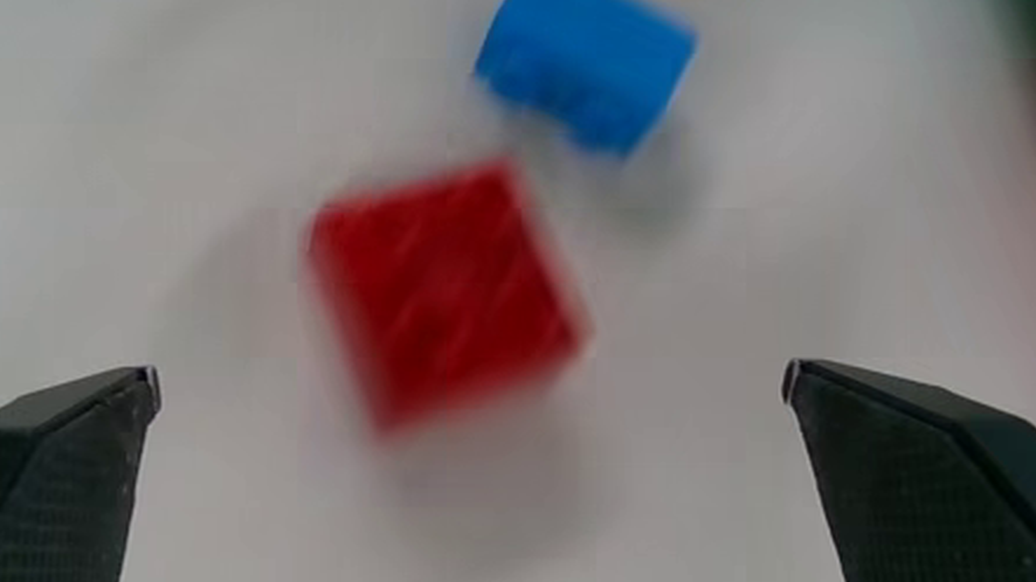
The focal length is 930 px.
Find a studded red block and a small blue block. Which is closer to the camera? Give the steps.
Studded red block: pixel (454, 309), depth ≈ 13.2 cm
Small blue block: pixel (578, 52), depth ≈ 15.4 cm
Comparison: 13.2 < 15.4
Closer to the camera: studded red block
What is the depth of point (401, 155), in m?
0.154
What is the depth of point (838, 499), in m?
0.094
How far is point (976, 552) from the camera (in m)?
0.070
